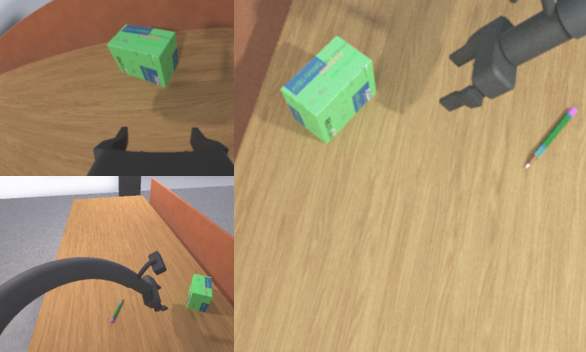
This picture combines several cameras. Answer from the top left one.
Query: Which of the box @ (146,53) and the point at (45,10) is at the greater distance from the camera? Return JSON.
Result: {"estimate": "point at (45,10)"}
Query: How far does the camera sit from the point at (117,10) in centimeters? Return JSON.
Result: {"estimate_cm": 40}
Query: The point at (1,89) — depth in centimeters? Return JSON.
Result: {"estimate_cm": 60}
